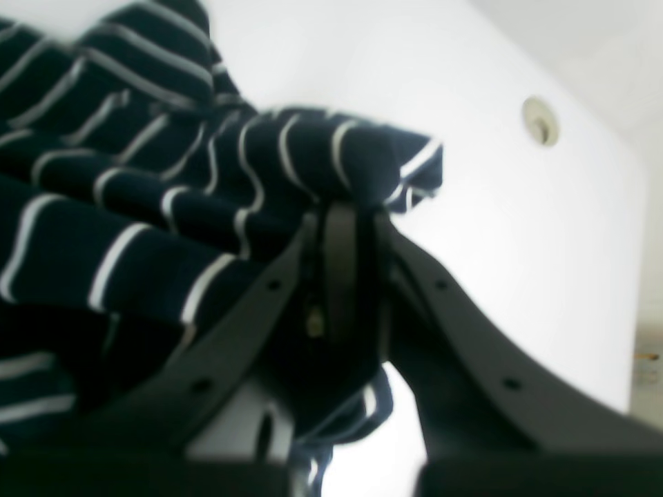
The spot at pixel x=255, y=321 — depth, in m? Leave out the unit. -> 0.076
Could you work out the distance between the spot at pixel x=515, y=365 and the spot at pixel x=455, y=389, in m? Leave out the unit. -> 0.011
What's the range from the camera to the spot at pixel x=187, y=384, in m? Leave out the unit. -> 0.060
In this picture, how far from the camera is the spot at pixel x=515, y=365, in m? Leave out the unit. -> 0.060
